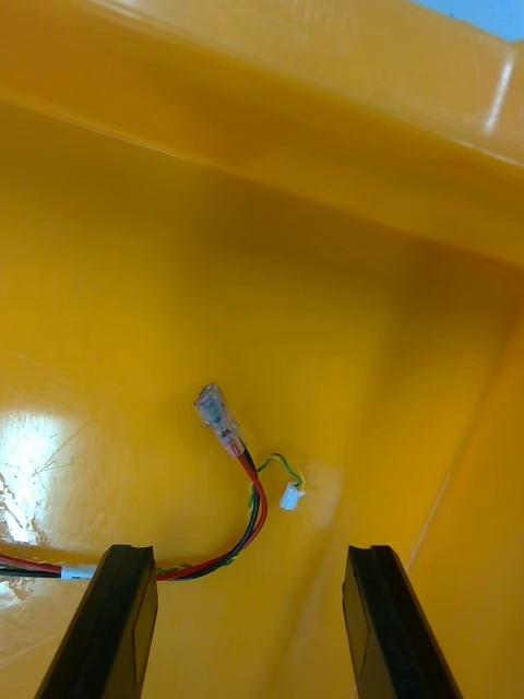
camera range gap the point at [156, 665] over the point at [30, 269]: 4.1 cm
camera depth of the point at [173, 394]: 13.8 cm
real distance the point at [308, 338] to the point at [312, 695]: 15.4 cm
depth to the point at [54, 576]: 14.7 cm
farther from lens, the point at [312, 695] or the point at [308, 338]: the point at [312, 695]
